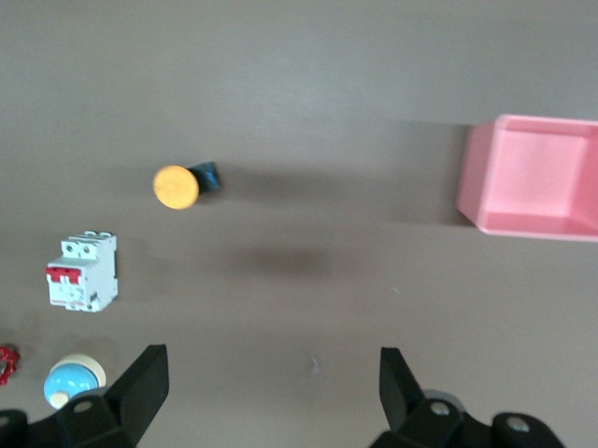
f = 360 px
Question: Ignoring left-right and up-down, how far ahead of the fingers along the gripper's axis is the pink box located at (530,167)? I need it in m.
Answer: About 0.243 metres along the axis.

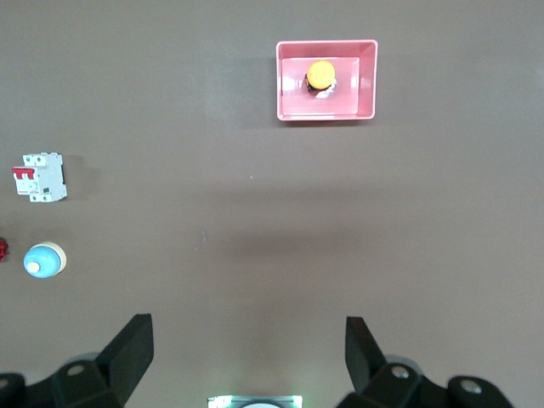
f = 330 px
Question: Ignoring left-right and up-down, how far ahead of the fingers along the gripper's axis is the yellow button located at (320,76)? I need it in m.
Answer: About 0.320 metres along the axis.

